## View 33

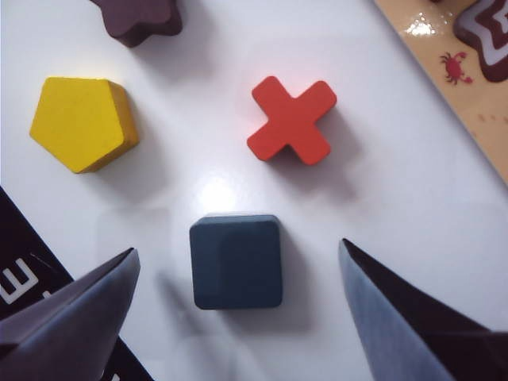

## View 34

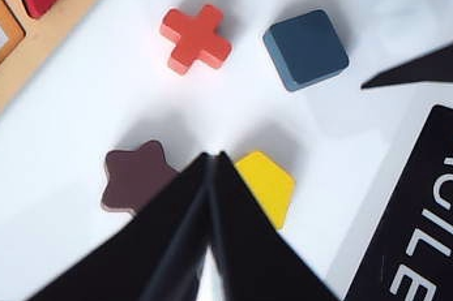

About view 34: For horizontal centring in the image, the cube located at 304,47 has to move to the left.
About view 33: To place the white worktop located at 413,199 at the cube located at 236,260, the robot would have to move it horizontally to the left in the image.
